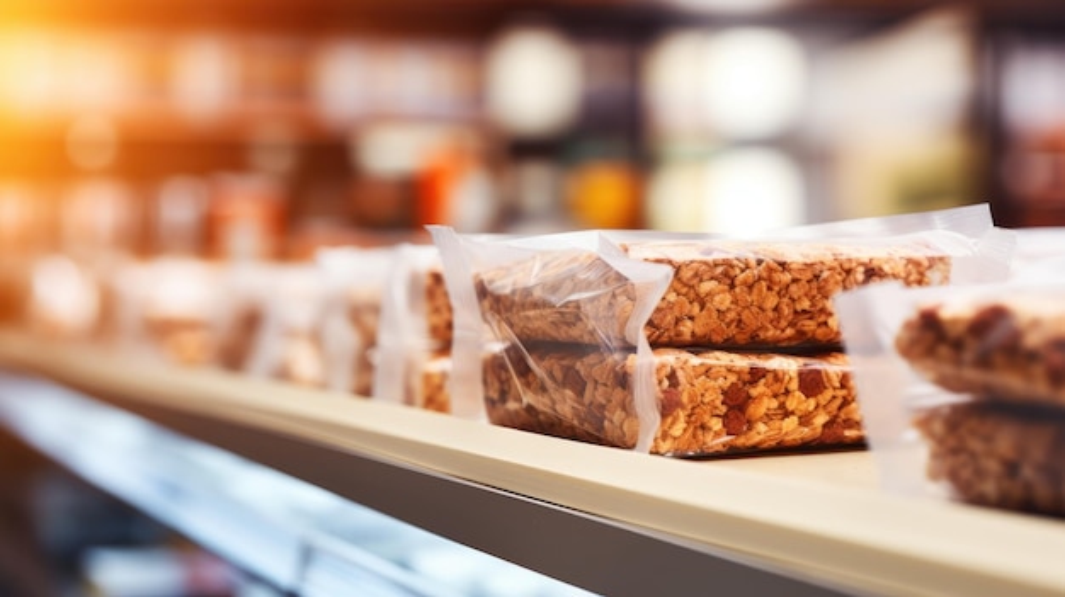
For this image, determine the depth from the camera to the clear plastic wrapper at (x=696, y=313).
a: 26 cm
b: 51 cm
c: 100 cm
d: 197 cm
b: 51 cm
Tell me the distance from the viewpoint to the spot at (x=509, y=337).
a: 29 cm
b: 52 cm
b: 52 cm
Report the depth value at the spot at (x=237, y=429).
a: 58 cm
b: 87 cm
a: 58 cm
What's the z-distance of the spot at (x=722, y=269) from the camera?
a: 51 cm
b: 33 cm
a: 51 cm
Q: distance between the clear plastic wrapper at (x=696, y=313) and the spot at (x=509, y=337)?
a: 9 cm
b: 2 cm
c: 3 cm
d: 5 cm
d: 5 cm
